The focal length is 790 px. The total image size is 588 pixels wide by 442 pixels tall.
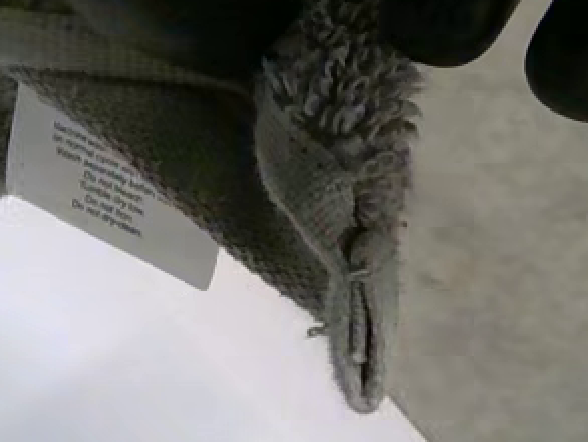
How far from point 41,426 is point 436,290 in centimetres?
38.3

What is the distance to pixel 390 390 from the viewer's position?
0.768 metres

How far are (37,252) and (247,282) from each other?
8.47 inches

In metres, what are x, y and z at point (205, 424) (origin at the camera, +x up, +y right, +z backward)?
(-0.136, -0.059, -0.558)

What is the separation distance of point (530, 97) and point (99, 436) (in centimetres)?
42.4

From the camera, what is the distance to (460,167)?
0.692m

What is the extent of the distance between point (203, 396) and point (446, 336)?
259 millimetres

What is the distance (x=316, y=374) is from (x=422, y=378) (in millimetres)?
116

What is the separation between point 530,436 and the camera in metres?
0.731

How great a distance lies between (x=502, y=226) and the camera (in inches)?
27.24

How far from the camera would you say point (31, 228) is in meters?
0.570

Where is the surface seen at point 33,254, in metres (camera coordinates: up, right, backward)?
(-0.021, -0.177, -0.554)

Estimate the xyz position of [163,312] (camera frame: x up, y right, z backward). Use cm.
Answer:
(-6.6, -9.6, -60.8)

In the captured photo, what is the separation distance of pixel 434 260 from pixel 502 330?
0.087 metres

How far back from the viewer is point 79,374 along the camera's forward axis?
0.508 meters

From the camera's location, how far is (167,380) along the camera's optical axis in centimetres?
56.1

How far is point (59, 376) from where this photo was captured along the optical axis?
495mm

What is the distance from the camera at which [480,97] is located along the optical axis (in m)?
0.670
